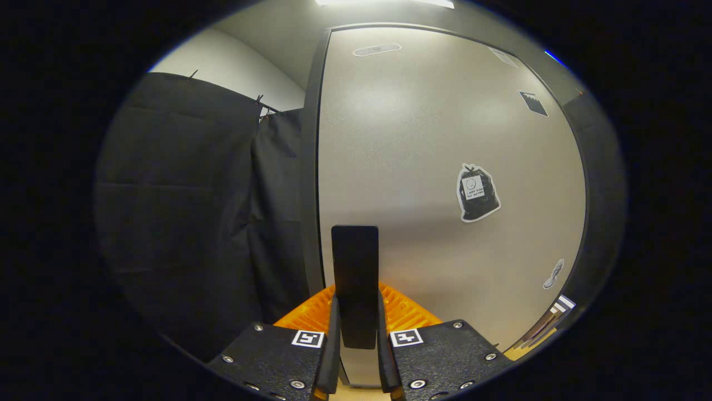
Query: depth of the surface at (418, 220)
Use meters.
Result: Approximately 0.13 m.
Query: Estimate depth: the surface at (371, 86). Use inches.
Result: The depth is 5 in.
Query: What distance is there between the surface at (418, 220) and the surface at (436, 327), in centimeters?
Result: Around 9 cm, point to point.
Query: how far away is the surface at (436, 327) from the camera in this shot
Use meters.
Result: Somewhere near 0.07 m.
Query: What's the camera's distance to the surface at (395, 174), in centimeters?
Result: Its depth is about 13 cm.
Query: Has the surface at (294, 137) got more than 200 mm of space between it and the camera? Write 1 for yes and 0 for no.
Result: 1
